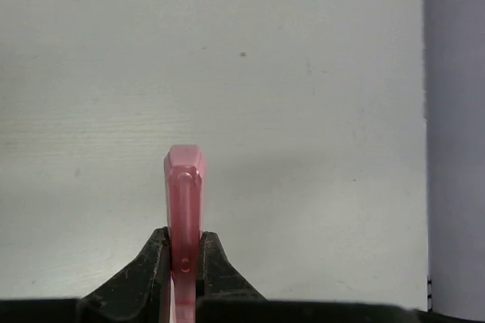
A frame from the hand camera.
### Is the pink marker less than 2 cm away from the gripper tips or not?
nope

